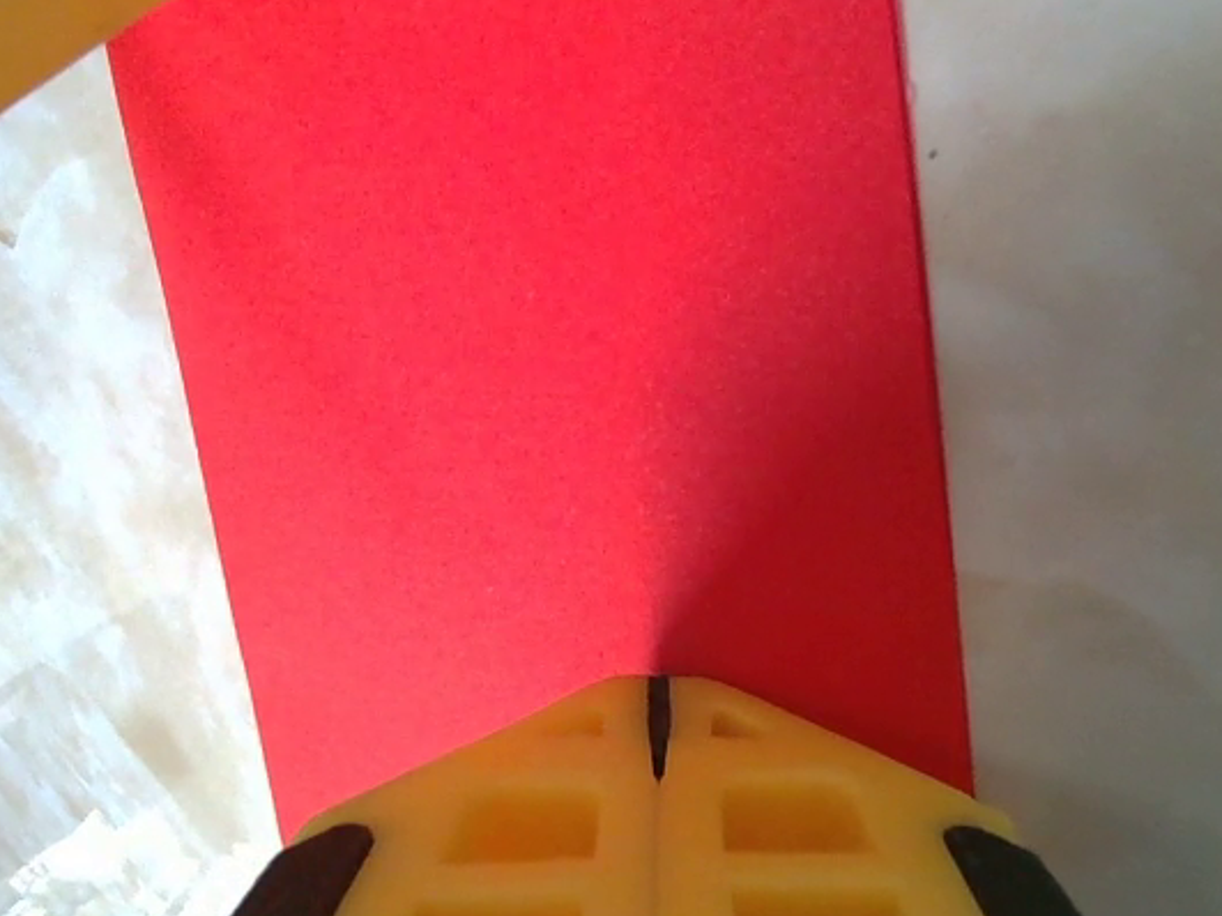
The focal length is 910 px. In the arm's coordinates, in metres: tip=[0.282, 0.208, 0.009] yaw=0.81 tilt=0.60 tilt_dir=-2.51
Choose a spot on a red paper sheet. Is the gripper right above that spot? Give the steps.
Red paper sheet: pixel (523, 139)
Going straight down, the gripper lands at: (669, 722)
Offset right in the image ~ -0.015 m
Offset up in the image ~ 0.058 m
Image right, in the arm's axes = (cos(yaw), sin(yaw)) = (cos(0.81), sin(0.81)) = (0.689, 0.724)
Image up, in the arm's axes = (-sin(yaw), cos(yaw)) = (-0.724, 0.689)
Move = offset right * image right + offset up * image up = -0.015 * (0.689, 0.724) + 0.058 * (-0.724, 0.689) = (-0.052, 0.029) m
Target = tip + move = (0.282, 0.208) + (-0.052, 0.029) = (0.230, 0.237) m
Length of the move = sqrt((-0.052)**2 + 0.029**2) = 0.060 m
Lined up (within 0.02 m)? 0.060 >= 0.02, so no
